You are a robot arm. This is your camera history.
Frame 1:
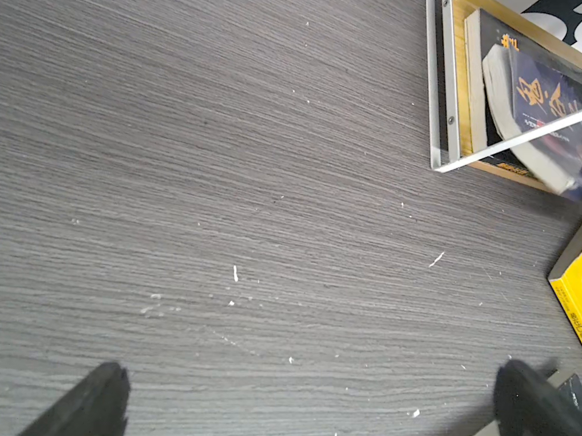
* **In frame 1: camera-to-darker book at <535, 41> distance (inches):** 15.3
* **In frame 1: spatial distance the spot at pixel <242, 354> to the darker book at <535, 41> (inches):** 16.4
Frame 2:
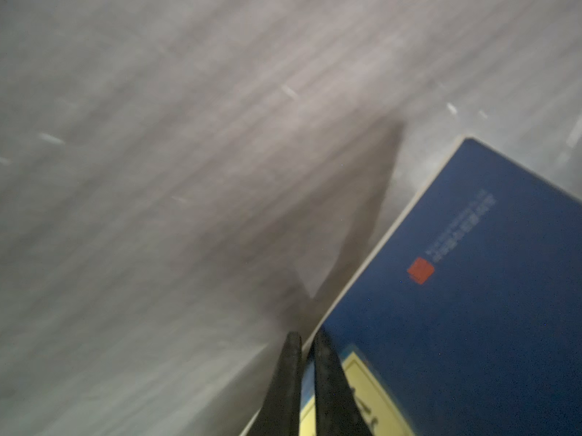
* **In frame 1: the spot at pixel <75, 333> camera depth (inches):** 9.0
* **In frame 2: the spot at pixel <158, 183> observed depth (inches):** 2.9
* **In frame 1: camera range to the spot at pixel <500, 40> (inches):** 14.0
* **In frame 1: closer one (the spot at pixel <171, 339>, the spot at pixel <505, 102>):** spot at pixel <171, 339>
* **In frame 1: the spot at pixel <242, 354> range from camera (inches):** 10.4
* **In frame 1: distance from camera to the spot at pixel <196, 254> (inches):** 10.3
